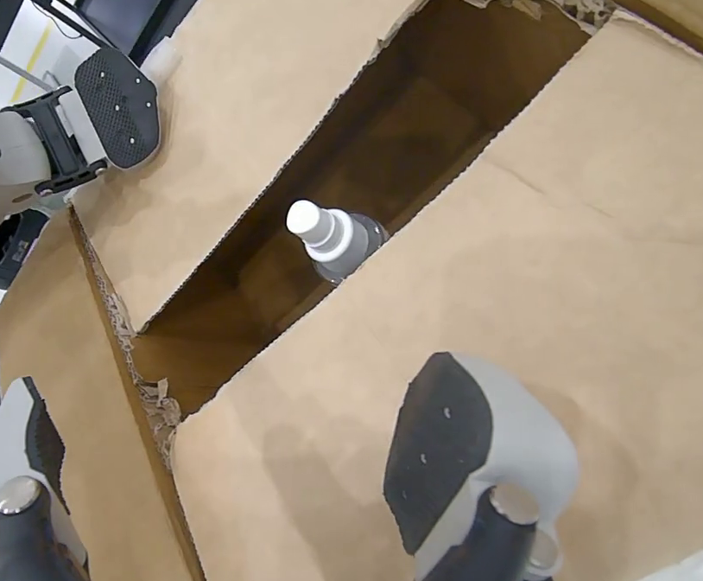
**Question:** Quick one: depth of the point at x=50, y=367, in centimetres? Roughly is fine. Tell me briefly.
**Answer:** Close to 22 centimeters.

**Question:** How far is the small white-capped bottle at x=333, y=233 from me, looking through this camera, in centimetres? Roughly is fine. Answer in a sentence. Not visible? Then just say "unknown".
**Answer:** The depth is 20 centimeters.

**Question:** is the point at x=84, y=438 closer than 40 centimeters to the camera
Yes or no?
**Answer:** Yes

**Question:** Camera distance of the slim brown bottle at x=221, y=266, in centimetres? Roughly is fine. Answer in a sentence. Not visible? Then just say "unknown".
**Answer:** unknown

